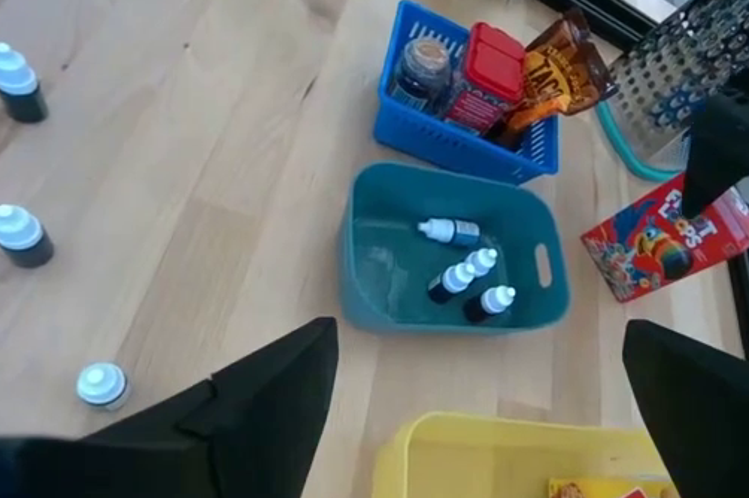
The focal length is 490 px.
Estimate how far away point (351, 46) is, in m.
0.417
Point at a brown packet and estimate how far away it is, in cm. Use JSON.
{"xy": [567, 81], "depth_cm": 38.3}
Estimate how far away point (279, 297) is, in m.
0.304
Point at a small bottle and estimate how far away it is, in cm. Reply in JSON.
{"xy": [17, 230], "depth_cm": 22.3}
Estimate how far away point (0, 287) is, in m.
0.243
